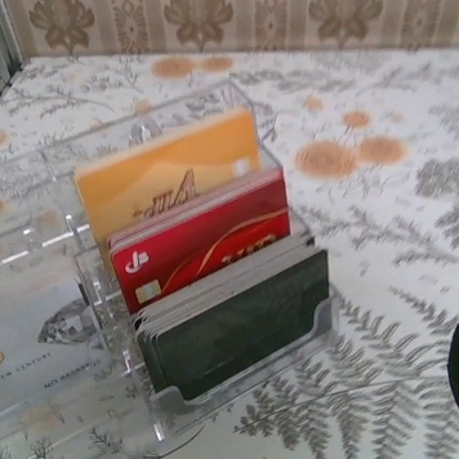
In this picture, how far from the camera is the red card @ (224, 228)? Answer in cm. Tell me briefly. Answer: In camera coordinates, the red card @ (224, 228) has a depth of 22.5 cm.
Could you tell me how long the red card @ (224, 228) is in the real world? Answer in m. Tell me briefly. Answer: The overall length of the red card @ (224, 228) works out to 0.086 m.
